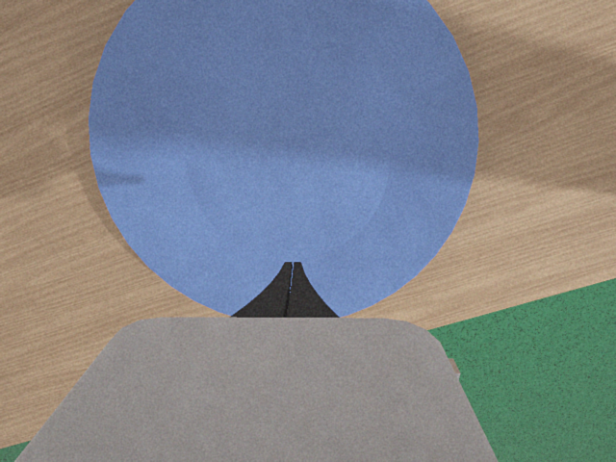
How far do I shift left or right to line up with the plate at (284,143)? Measure in inches. Number only. Use signs: + is right.

-0.5

does the gripper's pointing line pass within 2 in of pixel (345,69)

no

How far is pixel (112,318) from me, looking through this camera? Measure in inches. Number only.

11.8

How far are you from pixel (67,139)? Measure from the fingertips. Measure in inches. Number only.

7.8

